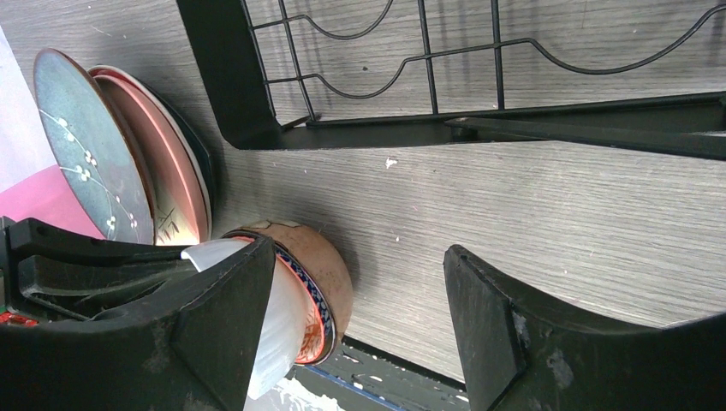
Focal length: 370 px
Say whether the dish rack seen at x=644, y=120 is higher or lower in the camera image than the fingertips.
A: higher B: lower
A: higher
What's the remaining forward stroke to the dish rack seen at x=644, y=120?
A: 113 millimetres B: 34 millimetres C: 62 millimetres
B: 34 millimetres
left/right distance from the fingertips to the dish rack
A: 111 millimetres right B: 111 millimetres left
A: 111 millimetres right
